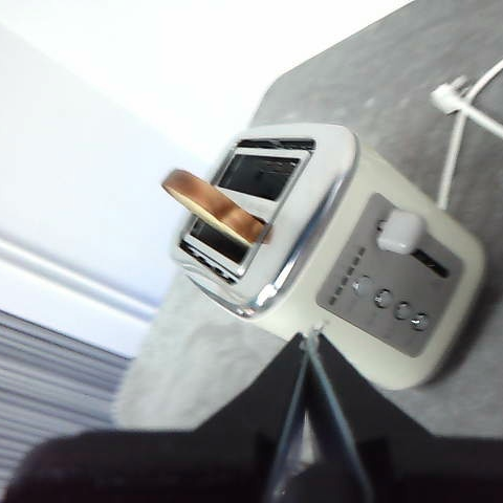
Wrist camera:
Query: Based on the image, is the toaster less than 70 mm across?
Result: no
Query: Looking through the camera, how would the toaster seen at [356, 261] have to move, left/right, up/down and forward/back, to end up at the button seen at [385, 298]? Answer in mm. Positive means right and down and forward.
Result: [+21, +26, +18]
